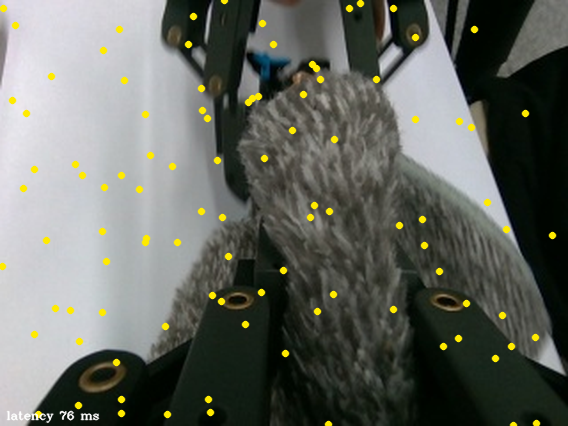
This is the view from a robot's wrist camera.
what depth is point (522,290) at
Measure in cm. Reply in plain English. Somewhere near 9.3 cm.
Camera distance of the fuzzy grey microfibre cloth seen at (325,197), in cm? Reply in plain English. Depth: 7.7 cm.
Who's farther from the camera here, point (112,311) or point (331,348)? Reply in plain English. I'd go with point (112,311).
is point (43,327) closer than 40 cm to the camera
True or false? True.
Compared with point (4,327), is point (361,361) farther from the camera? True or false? False.
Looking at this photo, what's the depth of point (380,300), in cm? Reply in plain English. 7.0 cm.
